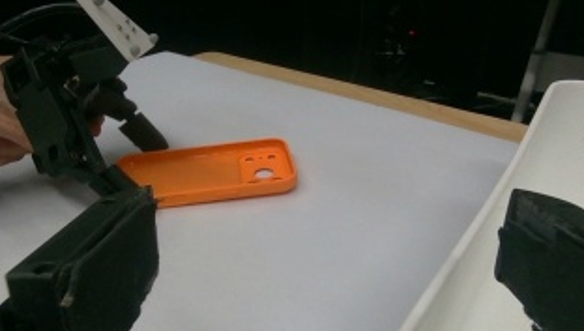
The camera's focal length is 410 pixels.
<question>What's the camera depth reading for the surface at <36, 83>? In centimeters, please. No need to be exact. Return JSON.</question>
<answer>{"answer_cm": 26}</answer>
<question>What is the distance between the case @ <208, 169> and the surface at <425, 38>, measured point to point? In centimeters, please. No need to be exact. Return JSON.</question>
<answer>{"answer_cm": 190}</answer>
<question>Where along the depth axis is the case @ <208, 169>, counting from the camera? In centimeters, please. No need to be exact. Return JSON.</question>
<answer>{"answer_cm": 36}</answer>
<question>farther from camera: the surface at <337, 309> or the surface at <547, 47>? Return JSON.</question>
<answer>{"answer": "surface at <547, 47>"}</answer>
<question>what depth is the surface at <433, 294> at
In centimeters, please. No need to be exact. Return JSON.</question>
<answer>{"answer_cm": 11}</answer>
<question>What depth does the camera see the surface at <489, 51> at? In centimeters, please. No need to be exact. Return JSON.</question>
<answer>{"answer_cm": 168}</answer>
<question>So how far away from us is the surface at <425, 38> in this picture? In centimeters, please. No need to be exact. Return JSON.</question>
<answer>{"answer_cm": 201}</answer>
<question>Please tell me the depth of the surface at <422, 38> as seen from the camera. In centimeters, please. No need to be exact. Return JSON.</question>
<answer>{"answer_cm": 202}</answer>
